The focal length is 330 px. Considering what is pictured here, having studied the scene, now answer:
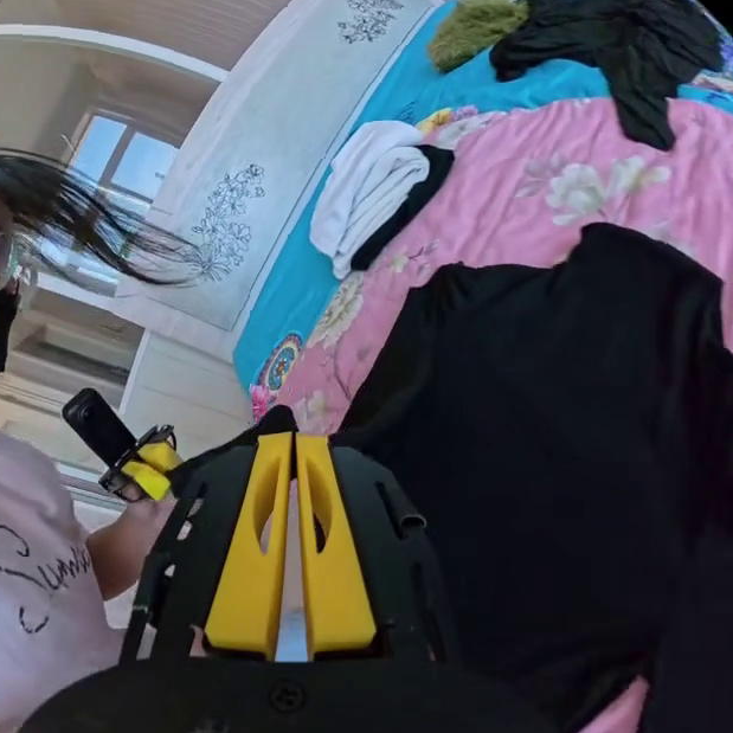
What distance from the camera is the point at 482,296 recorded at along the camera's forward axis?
0.34 metres

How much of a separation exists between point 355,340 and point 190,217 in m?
0.71

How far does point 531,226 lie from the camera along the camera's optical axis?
0.35m

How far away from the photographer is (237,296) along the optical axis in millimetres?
976

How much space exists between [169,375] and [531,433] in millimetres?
1186

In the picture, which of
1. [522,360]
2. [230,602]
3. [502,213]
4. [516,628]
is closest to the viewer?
[230,602]

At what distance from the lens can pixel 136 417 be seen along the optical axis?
1.07 meters

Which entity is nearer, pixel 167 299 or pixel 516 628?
pixel 516 628

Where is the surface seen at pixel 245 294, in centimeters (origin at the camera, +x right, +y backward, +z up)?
(-36.2, -98.3, 23.3)

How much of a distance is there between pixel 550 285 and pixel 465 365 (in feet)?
0.36

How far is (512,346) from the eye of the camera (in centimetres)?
29.5

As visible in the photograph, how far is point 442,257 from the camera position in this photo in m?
0.45

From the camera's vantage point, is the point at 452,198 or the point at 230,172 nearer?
the point at 452,198

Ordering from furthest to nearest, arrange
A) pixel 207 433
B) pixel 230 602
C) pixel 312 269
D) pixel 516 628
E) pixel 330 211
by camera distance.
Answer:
pixel 207 433, pixel 312 269, pixel 330 211, pixel 516 628, pixel 230 602

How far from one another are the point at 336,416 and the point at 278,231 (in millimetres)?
710

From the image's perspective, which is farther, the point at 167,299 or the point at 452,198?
the point at 167,299

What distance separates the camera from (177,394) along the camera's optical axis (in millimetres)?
1116

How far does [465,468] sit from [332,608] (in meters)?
0.24

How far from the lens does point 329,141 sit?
3.042ft

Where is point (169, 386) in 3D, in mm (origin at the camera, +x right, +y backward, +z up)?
(-725, -1094, -53)

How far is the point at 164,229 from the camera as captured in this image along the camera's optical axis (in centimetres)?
83.5

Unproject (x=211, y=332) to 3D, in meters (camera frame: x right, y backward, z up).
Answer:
(-0.483, -0.984, 0.123)

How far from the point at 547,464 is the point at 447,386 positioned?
0.406ft
